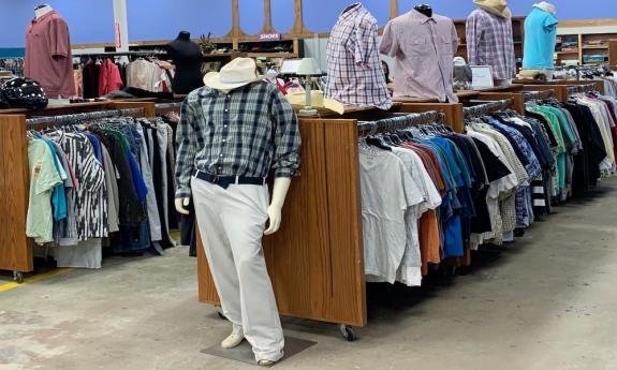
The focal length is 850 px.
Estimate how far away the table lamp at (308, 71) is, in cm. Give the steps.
Edges: (306, 57), (313, 115)
Physical span: about 33.5 cm
Span in the image = sqrt((313 - 306)^2 + (115 - 57)^2) = 58 px
Depth = focal length * physical span / span in the image = 850 * 33.5 / 58 = 490.9 cm
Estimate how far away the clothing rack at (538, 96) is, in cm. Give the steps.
Edges: (524, 97), (553, 93)
Physical span: about 26.5 cm
Span in the image = sqrt((553 - 524)^2 + (97 - 93)^2) = 29 px
Depth = focal length * physical span / span in the image = 850 * 26.5 / 29 = 776.7 cm
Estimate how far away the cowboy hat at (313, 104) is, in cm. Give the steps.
Edges: (286, 96), (344, 104)
Physical span: about 33.2 cm
Span in the image = sqrt((344 - 286)^2 + (104 - 96)^2) = 59 px
Depth = focal length * physical span / span in the image = 850 * 33.2 / 59 = 478.3 cm
